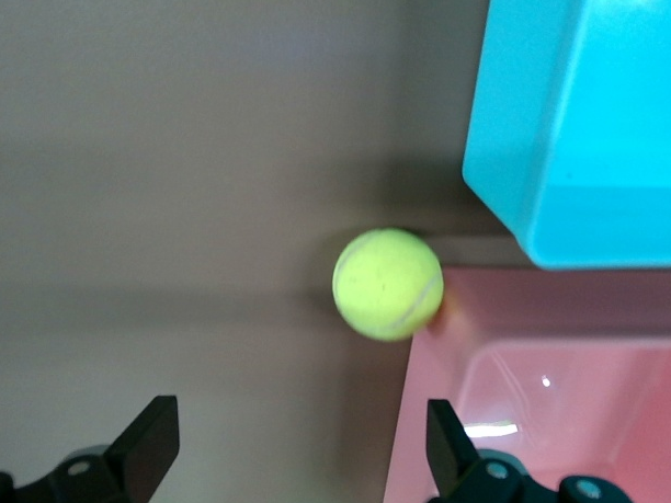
depth at the surface at (9, 412)	308 millimetres.
the surface at (124, 306) depth value	284 millimetres.
spatial distance the surface at (124, 306) to the surface at (9, 412)	130 millimetres.
the surface at (609, 143) observed depth	279 millimetres.
depth at the surface at (378, 94)	247 millimetres.
